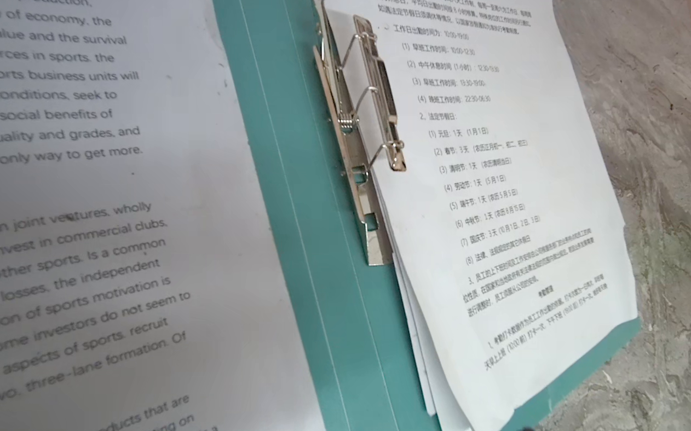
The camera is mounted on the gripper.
measured distance the surface at (x=265, y=403) to the surface at (x=411, y=116) (centimeters) = 14.5
the surface at (x=411, y=116) range from camera (centimeters) = 19.8
estimated depth of the surface at (x=462, y=194) (centimeters) = 20.3
depth to the surface at (x=67, y=80) (centimeters) = 14.3
